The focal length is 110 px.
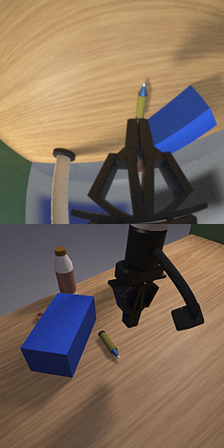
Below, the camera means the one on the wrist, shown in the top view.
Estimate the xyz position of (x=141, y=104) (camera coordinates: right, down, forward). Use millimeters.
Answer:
(53, -13, 204)

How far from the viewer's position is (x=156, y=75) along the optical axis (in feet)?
0.584

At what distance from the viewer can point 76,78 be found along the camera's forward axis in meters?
0.184

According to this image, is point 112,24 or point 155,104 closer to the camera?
point 112,24

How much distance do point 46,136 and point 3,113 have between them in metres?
0.166

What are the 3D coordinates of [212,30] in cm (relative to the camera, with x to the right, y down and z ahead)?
(16.6, -14.3, 10.0)

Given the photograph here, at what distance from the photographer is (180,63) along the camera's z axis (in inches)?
6.20

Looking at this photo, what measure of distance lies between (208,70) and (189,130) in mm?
134

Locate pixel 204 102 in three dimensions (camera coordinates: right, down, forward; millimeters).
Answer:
(158, -15, 149)

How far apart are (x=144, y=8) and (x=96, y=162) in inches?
110.27

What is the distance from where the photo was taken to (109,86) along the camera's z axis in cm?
19.6

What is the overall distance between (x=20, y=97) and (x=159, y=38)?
11.93 inches

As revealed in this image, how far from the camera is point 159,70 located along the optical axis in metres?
0.170

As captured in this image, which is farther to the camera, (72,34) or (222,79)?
(222,79)

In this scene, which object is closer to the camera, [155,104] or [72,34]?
[72,34]

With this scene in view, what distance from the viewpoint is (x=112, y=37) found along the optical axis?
5.37 inches

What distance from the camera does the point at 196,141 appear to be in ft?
6.869

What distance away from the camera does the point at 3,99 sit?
206 millimetres

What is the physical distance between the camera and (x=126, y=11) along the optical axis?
0.353 feet

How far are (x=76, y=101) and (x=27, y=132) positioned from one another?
0.247 m

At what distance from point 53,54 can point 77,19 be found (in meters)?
0.066
